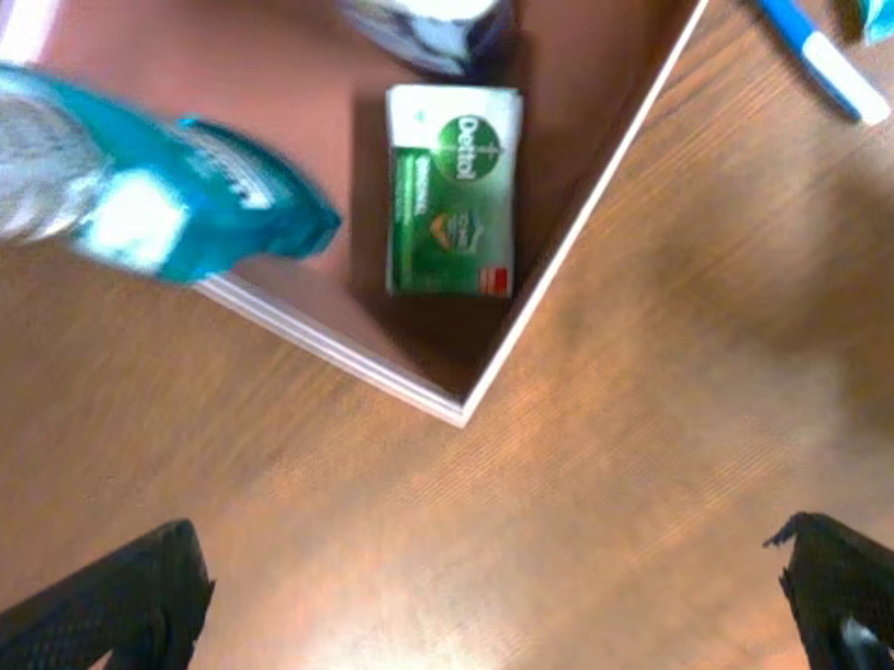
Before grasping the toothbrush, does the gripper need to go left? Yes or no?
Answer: no
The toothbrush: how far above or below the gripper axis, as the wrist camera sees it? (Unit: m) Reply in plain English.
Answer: 0.072 metres up relative to the gripper axis.
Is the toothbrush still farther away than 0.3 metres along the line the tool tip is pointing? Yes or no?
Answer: no
